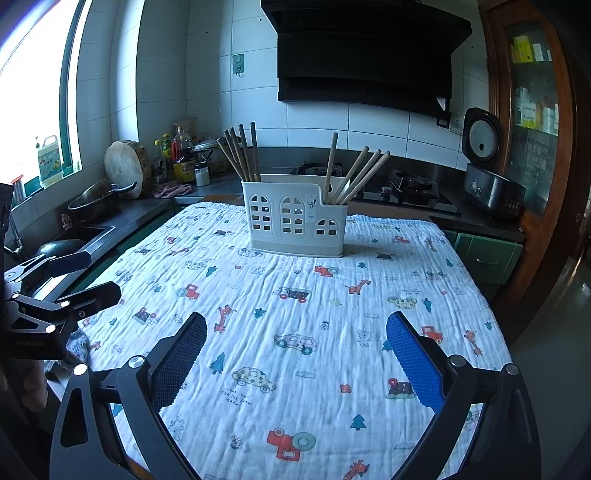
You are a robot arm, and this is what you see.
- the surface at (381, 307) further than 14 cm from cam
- yes
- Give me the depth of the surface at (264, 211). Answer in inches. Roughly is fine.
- 16 in
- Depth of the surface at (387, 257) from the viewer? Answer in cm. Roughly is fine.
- 44 cm
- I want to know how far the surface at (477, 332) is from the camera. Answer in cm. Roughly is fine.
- 25 cm
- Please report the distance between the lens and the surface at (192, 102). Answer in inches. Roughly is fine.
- 43 in
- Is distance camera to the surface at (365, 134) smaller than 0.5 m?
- no
